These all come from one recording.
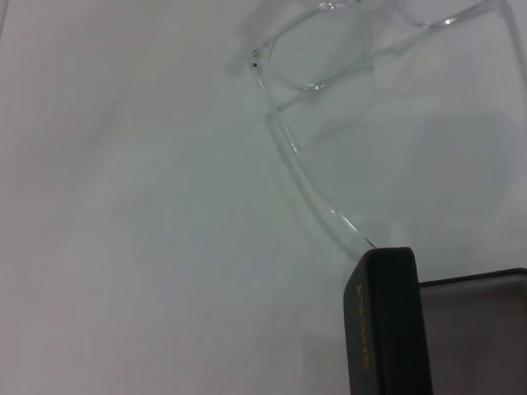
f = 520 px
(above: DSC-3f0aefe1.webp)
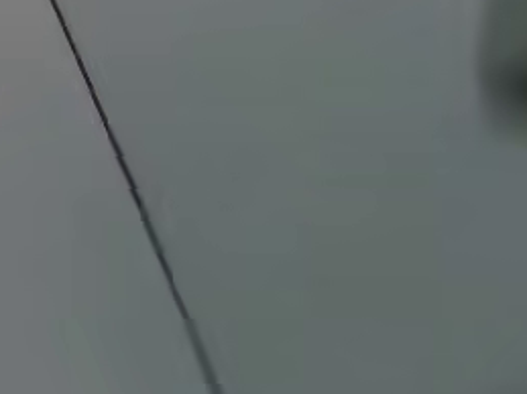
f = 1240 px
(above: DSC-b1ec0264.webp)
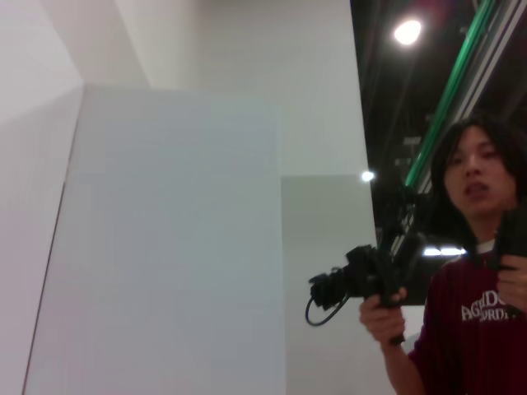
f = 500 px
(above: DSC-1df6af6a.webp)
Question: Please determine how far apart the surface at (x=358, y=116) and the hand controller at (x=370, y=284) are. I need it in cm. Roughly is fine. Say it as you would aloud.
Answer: One hundred forty-five centimetres

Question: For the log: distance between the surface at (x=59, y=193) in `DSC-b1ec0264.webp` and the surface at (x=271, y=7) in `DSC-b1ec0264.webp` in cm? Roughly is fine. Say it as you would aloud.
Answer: Sixteen centimetres

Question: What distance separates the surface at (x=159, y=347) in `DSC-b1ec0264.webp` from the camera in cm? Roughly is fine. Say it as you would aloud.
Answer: Seventy-seven centimetres

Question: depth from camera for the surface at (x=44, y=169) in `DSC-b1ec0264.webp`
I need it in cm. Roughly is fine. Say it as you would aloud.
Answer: Seventy-one centimetres

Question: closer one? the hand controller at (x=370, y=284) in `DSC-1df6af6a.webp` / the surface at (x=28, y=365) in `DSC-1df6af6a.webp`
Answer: The surface at (x=28, y=365) in `DSC-1df6af6a.webp`

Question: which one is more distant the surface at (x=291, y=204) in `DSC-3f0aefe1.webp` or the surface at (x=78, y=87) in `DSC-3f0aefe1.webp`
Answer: The surface at (x=78, y=87) in `DSC-3f0aefe1.webp`

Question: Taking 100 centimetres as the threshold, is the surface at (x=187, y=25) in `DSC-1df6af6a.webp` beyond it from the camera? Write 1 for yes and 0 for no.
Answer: 1

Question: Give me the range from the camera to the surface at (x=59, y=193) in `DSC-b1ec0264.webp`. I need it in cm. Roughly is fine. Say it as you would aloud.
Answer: Seventy-one centimetres

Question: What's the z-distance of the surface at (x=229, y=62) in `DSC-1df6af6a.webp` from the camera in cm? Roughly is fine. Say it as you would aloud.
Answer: Two hundred forty centimetres

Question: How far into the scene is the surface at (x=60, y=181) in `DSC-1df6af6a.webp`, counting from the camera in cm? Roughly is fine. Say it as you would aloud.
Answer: Eighty-nine centimetres

